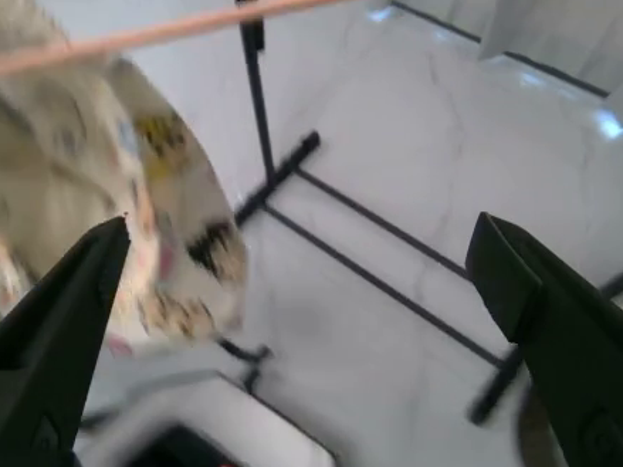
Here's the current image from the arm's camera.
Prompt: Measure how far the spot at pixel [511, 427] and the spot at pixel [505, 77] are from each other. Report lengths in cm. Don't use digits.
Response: ninety-nine centimetres

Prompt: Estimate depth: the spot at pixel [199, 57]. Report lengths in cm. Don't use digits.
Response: one hundred forty-nine centimetres

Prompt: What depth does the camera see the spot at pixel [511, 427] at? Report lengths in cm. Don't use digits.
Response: ninety-eight centimetres

